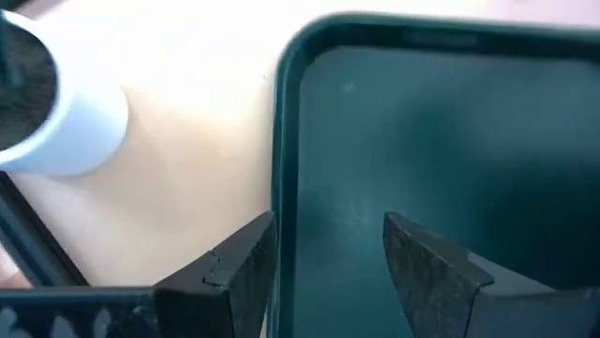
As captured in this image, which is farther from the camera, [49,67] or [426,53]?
[426,53]

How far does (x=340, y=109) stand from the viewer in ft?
0.862

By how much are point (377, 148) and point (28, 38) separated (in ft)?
0.831

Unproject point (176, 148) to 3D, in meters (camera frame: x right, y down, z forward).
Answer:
(-0.105, -0.020, 0.254)

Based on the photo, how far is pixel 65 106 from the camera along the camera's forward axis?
18.3cm

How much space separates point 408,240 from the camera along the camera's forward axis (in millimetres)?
84

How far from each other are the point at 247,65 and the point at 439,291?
243 millimetres

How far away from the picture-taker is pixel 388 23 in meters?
0.255

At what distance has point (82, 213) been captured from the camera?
0.244 m

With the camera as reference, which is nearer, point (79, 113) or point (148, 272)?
point (79, 113)

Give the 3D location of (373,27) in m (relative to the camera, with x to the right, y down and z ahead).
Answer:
(0.060, -0.123, 0.256)

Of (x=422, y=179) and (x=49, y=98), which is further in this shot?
(x=422, y=179)

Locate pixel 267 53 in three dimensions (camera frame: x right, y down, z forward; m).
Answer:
(-0.031, -0.104, 0.267)

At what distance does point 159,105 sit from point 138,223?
0.100m

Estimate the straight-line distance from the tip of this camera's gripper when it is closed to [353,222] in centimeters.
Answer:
14.9

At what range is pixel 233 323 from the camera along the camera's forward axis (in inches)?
2.44

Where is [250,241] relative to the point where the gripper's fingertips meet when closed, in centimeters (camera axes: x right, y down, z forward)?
(-2.4, -0.1, -3.0)

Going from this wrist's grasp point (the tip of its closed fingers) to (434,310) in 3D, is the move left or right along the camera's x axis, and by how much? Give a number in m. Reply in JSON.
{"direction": "right", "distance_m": 0.022}

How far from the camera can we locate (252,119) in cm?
26.0

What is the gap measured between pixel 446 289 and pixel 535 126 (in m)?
0.285

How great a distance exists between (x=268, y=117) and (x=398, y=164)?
119 mm

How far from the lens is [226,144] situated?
257 millimetres

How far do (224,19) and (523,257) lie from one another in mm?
334

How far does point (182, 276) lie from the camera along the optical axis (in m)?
0.062

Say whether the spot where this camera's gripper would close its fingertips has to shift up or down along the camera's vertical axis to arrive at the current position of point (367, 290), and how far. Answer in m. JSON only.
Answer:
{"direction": "down", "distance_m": 0.077}
